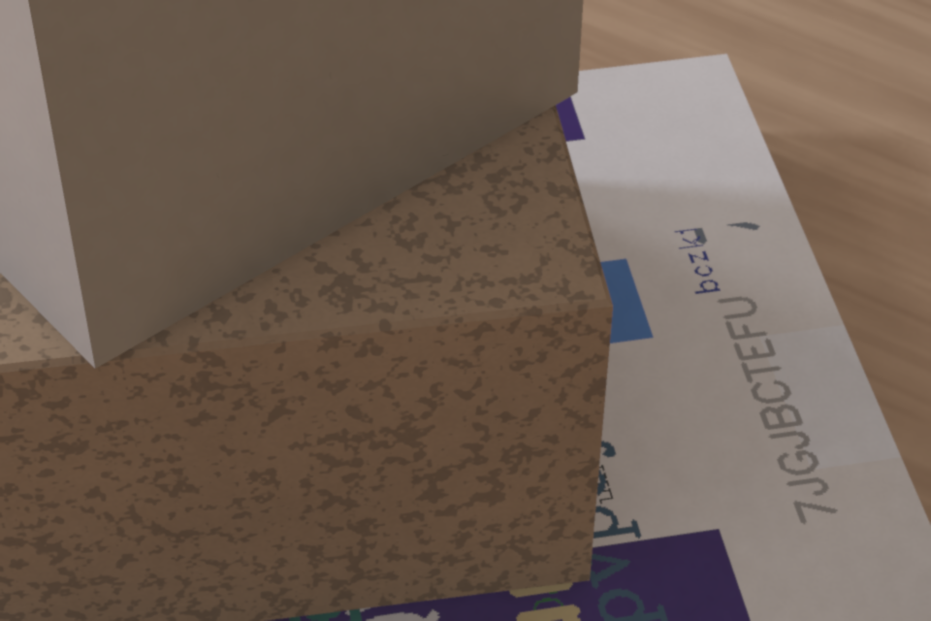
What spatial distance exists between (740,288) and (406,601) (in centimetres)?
9.1

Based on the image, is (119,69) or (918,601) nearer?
(119,69)

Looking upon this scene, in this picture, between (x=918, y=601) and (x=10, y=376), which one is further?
(x=918, y=601)

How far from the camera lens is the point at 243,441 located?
289mm

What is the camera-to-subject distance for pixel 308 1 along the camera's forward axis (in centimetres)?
25.7

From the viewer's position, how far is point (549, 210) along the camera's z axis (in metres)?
0.29

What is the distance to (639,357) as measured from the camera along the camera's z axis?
14.18 inches

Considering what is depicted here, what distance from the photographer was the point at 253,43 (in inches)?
10.03

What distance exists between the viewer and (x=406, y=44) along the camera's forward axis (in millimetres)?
275

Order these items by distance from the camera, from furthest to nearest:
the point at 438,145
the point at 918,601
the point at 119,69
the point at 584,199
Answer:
the point at 584,199 > the point at 918,601 > the point at 438,145 > the point at 119,69

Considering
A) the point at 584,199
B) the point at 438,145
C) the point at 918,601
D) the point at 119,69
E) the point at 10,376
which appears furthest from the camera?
the point at 584,199

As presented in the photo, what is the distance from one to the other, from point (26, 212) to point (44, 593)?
0.234ft

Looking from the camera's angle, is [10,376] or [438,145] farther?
[438,145]

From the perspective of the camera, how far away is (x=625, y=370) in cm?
35.8

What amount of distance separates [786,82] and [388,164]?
6.88 inches

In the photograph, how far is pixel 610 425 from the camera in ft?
1.15

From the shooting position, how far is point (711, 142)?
0.40 metres

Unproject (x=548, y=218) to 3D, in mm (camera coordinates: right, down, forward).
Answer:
(12, -13, 291)

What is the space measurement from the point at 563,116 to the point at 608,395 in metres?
0.07

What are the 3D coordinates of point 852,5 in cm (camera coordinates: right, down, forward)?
(8.6, -6.8, 45.9)

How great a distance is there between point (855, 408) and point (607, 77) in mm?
95

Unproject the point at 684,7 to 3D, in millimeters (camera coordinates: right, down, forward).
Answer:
(49, -67, 458)
